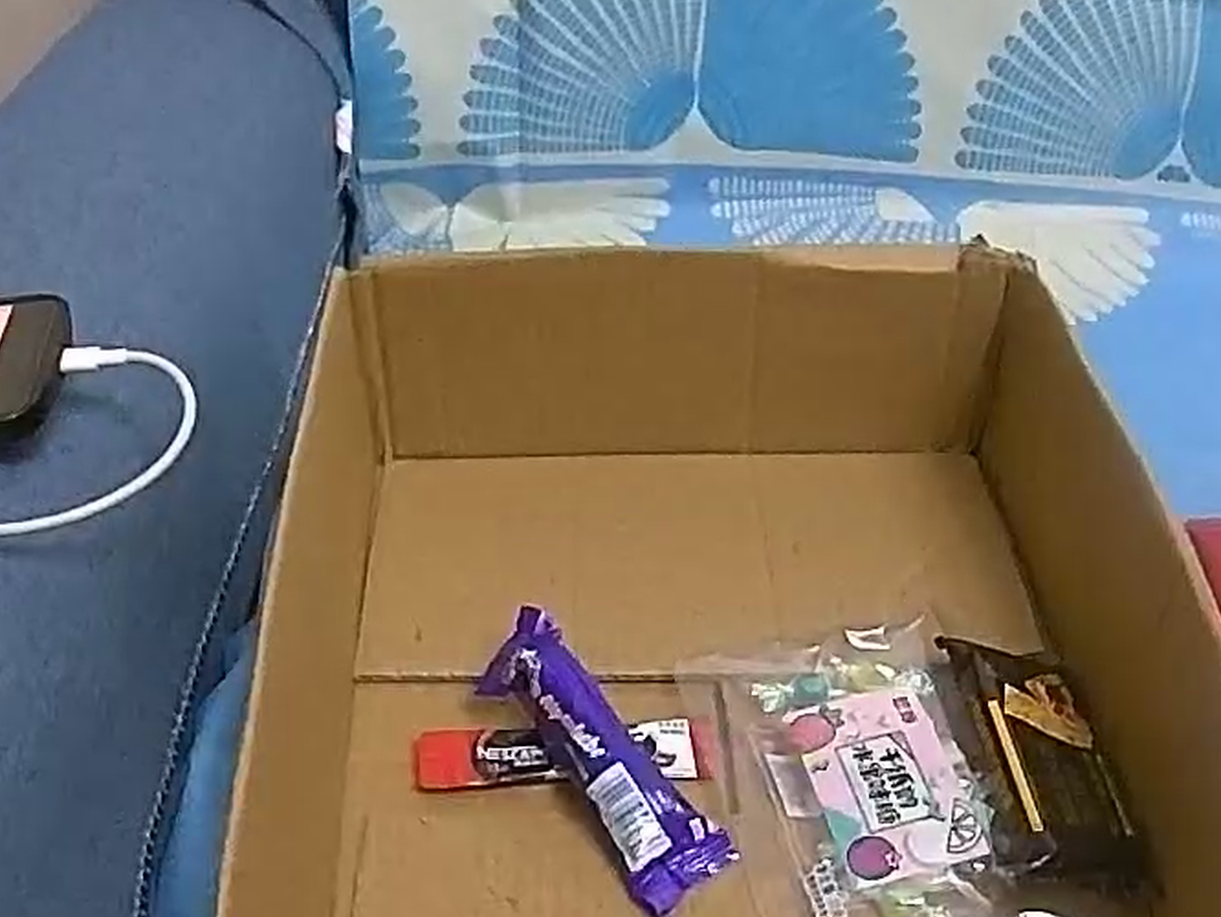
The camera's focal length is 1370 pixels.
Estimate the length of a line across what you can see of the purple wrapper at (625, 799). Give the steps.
True size ~ 10.7 cm
Edge pixels: (501, 647), (695, 885)
Apparent size = sqrt((695 - 501)**2 + (885 - 647)**2) = 307 px
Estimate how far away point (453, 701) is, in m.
0.499
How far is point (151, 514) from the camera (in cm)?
45.1
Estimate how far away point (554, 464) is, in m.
0.588
